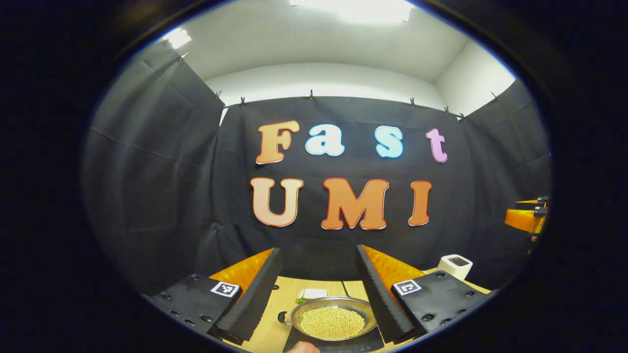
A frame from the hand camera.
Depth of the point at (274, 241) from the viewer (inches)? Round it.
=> 35
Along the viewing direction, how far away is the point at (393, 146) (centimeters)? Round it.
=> 95
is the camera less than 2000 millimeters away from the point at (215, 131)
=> yes
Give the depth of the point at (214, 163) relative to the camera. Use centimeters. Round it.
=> 102
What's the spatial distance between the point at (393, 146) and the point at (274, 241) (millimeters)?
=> 1047
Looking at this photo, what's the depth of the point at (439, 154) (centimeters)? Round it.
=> 88
